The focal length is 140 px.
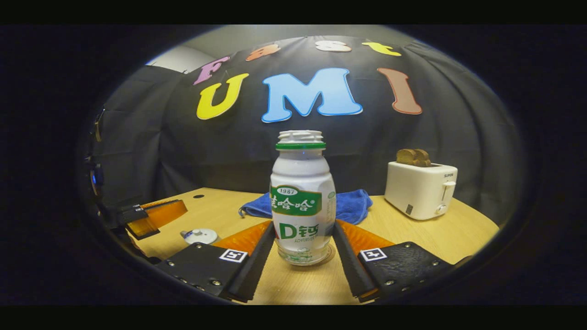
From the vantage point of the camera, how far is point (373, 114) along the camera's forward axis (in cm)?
36.1

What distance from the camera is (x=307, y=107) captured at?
1.373 feet

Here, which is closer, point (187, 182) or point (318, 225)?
point (318, 225)

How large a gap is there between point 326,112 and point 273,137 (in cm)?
21.8

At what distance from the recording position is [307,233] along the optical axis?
0.368 feet

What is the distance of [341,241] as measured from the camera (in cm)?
10.2

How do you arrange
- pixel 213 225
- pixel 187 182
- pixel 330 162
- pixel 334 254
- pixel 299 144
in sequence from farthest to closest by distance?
pixel 187 182 → pixel 330 162 → pixel 213 225 → pixel 334 254 → pixel 299 144

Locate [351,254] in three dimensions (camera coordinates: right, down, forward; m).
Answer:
(0.041, 0.063, 0.076)

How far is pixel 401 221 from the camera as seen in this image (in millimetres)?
244

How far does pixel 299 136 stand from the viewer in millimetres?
102

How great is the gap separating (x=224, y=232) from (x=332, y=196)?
0.30m

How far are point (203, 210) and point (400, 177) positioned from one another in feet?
2.12

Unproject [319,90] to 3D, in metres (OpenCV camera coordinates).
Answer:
(0.088, -0.332, 0.380)

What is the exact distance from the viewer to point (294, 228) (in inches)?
4.41

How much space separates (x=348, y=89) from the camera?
1.144 feet

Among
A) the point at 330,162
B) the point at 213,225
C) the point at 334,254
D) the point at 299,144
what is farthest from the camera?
the point at 330,162

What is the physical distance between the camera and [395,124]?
1.130ft

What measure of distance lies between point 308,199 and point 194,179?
869 millimetres

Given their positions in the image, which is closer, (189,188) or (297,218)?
(297,218)

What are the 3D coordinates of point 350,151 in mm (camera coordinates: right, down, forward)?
(191, -96, 434)

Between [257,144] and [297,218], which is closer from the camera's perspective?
[297,218]

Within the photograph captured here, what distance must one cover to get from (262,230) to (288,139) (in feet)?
0.32

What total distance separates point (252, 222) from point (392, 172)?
0.43 m
